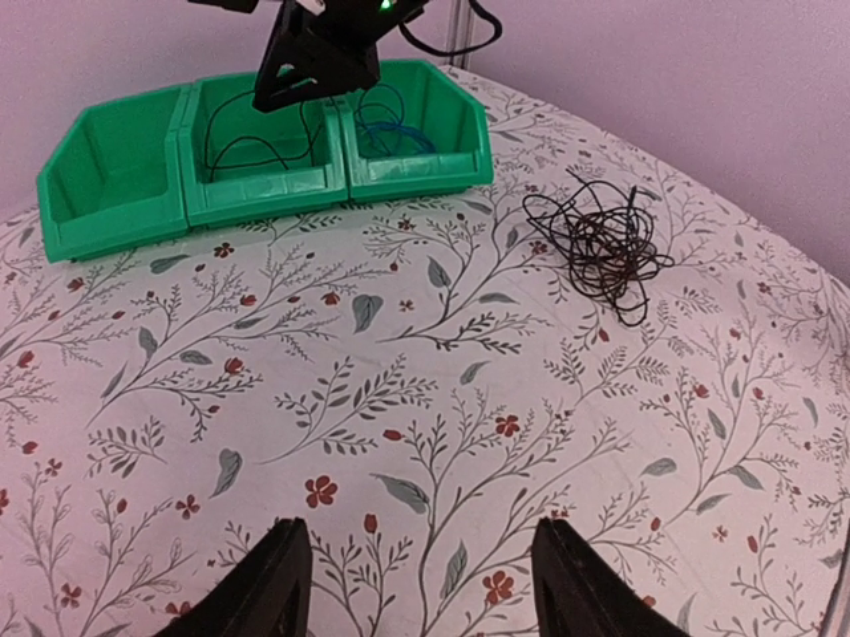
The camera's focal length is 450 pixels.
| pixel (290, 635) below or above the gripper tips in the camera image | below |
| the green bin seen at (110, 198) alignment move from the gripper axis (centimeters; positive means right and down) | [-30, -3] |
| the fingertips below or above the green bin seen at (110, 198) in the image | below |
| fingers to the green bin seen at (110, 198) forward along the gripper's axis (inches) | 12 |
